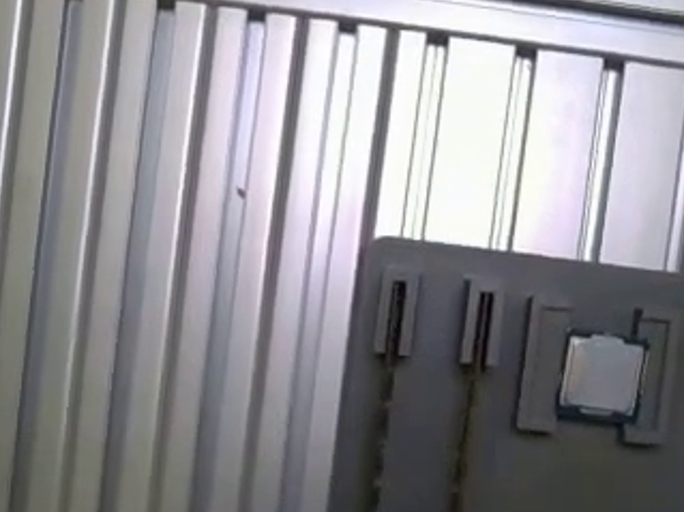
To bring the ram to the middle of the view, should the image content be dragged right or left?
left
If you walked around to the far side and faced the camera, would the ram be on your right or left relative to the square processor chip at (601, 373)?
right
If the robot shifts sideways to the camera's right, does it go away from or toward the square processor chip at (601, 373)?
toward
